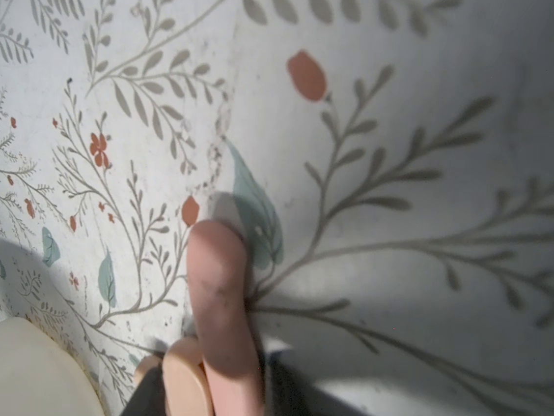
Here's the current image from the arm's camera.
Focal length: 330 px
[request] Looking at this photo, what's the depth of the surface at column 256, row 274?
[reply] 0.090 m.
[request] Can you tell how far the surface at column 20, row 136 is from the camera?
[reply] It's roughly 0.150 m from the lens.
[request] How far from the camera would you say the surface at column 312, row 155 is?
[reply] Somewhere near 0.072 m.
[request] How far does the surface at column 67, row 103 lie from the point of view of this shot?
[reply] Somewhere near 0.117 m.
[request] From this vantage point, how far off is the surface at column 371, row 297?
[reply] Depth: 0.075 m.
